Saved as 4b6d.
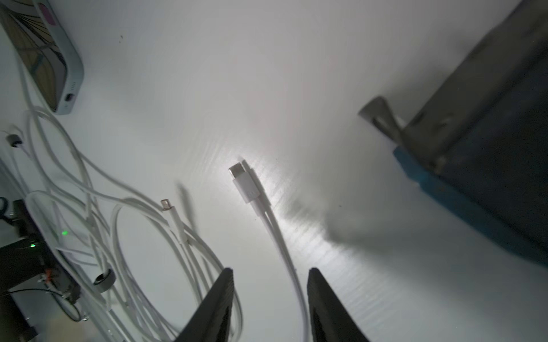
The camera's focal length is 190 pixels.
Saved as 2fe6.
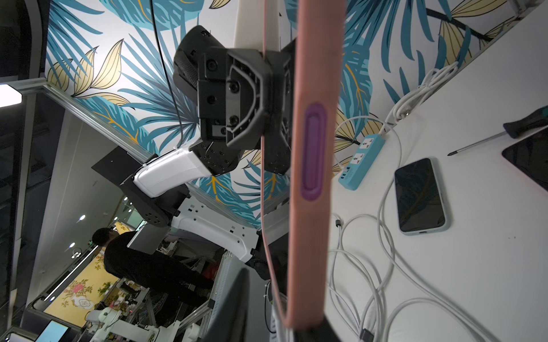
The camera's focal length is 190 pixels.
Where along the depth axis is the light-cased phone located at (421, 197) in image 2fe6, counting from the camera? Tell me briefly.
Around 355 mm.
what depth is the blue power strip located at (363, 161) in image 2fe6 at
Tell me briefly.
521 mm from the camera.
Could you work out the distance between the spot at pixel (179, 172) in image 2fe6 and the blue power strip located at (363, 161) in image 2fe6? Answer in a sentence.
That's roughly 452 mm.
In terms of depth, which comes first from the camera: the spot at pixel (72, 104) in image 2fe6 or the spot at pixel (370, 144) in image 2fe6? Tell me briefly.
The spot at pixel (370, 144) in image 2fe6, I think.
